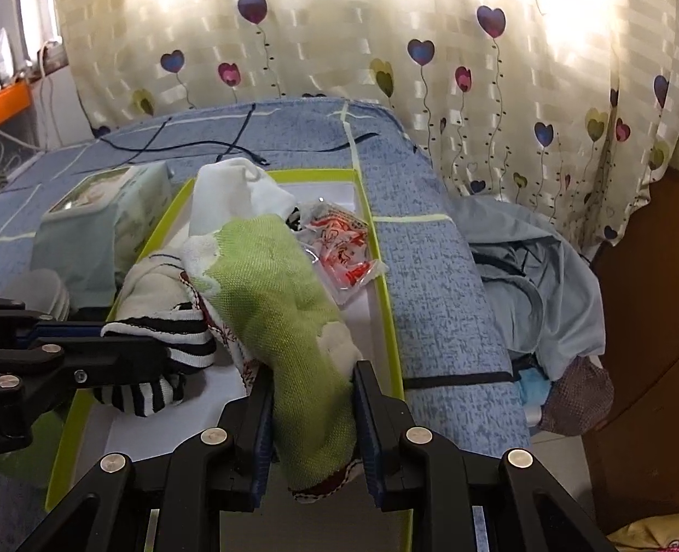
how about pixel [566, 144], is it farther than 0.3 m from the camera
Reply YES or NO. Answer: YES
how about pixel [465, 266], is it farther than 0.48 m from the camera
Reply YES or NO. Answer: NO
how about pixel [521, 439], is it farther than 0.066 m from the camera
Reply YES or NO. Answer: YES
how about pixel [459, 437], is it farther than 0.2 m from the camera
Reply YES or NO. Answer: NO
